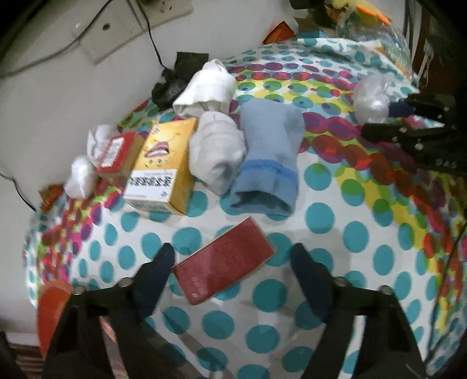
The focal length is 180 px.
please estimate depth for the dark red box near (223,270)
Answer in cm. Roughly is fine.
10 cm.

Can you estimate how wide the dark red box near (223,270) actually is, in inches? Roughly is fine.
About 1 in across.

